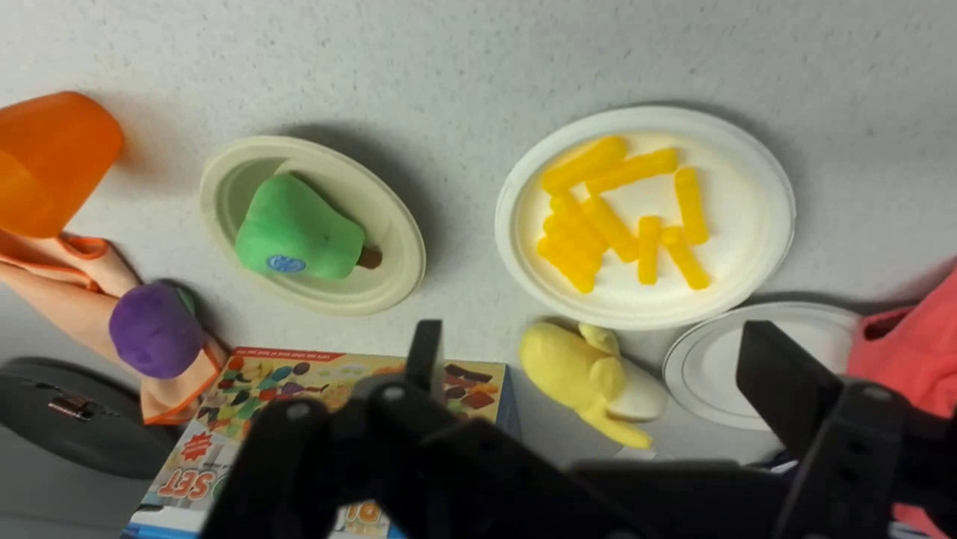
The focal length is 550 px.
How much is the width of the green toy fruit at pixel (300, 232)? 79 mm
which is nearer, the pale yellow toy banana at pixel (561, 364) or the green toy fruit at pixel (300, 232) the green toy fruit
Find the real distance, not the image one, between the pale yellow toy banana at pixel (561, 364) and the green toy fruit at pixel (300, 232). 207 mm
